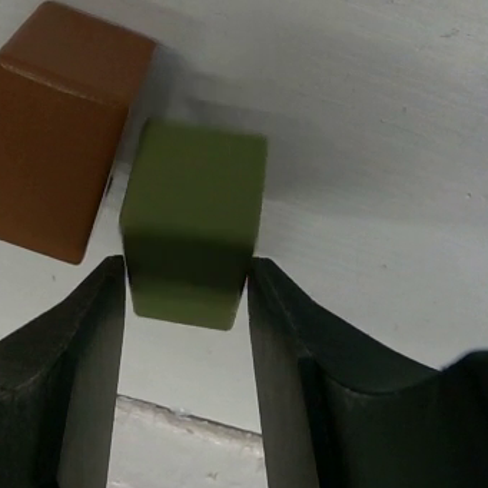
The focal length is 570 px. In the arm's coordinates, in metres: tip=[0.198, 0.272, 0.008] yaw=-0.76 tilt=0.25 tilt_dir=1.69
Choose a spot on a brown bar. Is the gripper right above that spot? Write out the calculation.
Brown bar: pixel (63, 130)
Going straight down, the gripper lands at: (190, 256)
Error right in the image ≈ -0.029 m
Error up in the image ≈ 0.039 m
Image right, in the arm's axes = (cos(yaw), sin(yaw)) = (cos(-0.76), sin(-0.76)) = (0.725, -0.689)
Image up, in the arm's axes = (-sin(yaw), cos(yaw)) = (0.689, 0.725)
Move = error right · image right + error up · image up = -0.029 · (0.725, -0.689) + 0.039 · (0.689, 0.725) = (0.006, 0.048) m
New position = tip + move = (0.198, 0.272) + (0.006, 0.048) = (0.204, 0.320) m
Distance to move = √(0.006² + 0.048²) = 0.048 m
Lined up (within 0.02 m)? 0.048 ≥ 0.02, so no
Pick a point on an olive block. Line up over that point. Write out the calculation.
Olive block: pixel (192, 216)
Going straight down, the gripper lands at: (190, 256)
Error right in the image ≈ 0.003 m
Error up in the image ≈ 0.029 m
Image right, in the arm's axes = (cos(yaw), sin(yaw)) = (cos(-0.76), sin(-0.76)) = (0.725, -0.689)
Image up, in the arm's axes = (-sin(yaw), cos(yaw)) = (0.689, 0.725)
Move = error right · image right + error up · image up = 0.003 · (0.725, -0.689) + 0.029 · (0.689, 0.725) = (0.022, 0.019) m
New position = tip + move = (0.198, 0.272) + (0.022, 0.019) = (0.220, 0.291) m
Distance to move = √(0.022² + 0.019²) = 0.029 m
Lined up already (within 0.02 m)? 0.029 ≥ 0.02, so no
